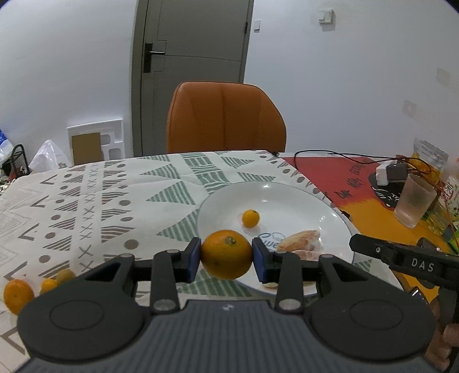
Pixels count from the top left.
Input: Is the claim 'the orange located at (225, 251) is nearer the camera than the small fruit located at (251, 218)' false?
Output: no
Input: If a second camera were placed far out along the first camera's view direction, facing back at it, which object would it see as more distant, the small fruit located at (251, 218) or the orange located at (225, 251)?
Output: the orange
